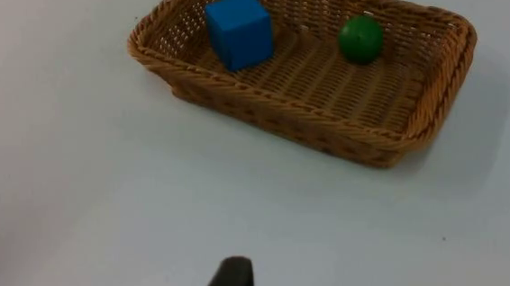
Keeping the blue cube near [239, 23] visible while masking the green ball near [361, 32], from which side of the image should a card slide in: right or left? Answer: Right
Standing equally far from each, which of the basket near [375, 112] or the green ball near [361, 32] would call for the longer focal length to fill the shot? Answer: The green ball
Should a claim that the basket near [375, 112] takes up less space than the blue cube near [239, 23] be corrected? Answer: Yes
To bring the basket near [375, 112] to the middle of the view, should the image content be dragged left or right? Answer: Left
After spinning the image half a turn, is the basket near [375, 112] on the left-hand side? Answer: Yes
